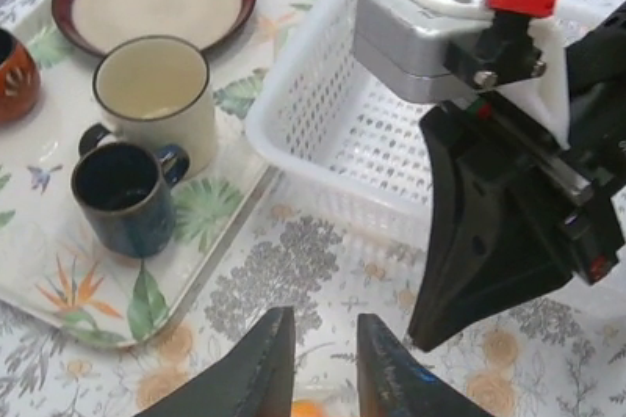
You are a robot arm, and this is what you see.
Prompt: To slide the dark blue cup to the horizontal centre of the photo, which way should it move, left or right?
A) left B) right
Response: B

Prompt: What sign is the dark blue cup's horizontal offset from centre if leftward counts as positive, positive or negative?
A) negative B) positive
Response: B

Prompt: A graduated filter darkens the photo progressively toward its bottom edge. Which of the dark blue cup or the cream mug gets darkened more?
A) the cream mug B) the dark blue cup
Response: B

